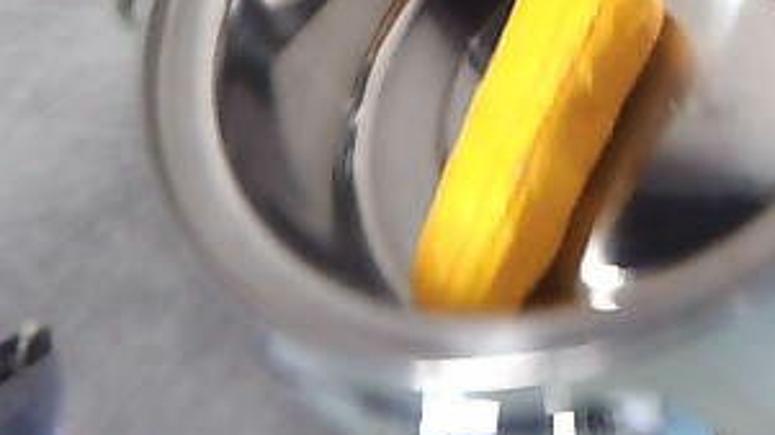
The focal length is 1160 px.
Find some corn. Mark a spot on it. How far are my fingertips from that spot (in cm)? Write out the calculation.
Where the fingertips would meet: pixel (470, 359), depth ≈ 13.4 cm
Corn: pixel (585, 21), depth ≈ 33.4 cm
Ahead = object depth - fingertip depth = 33.4 - 13.4 = 20.0 cm
Right of the fingertips ≈ 3.3 cm
Down from the fingertips ≈ -5.9 cm
Total distance = sqrt(ahead^2 + right^2 + down^2) = sqrt(20.0^2 + 3.3^2 + (-5.9)^2) = 21.1 cm
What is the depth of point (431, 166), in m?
0.38
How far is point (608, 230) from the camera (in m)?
0.36
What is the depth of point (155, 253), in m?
0.48
